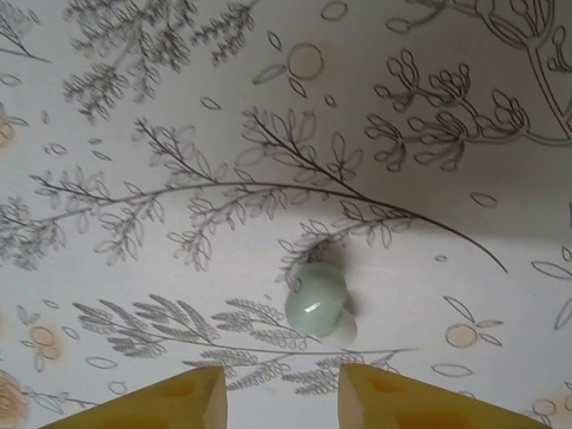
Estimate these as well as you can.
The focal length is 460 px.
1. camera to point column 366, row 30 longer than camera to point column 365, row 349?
no
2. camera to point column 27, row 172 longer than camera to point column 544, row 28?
yes
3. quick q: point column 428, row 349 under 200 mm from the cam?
yes
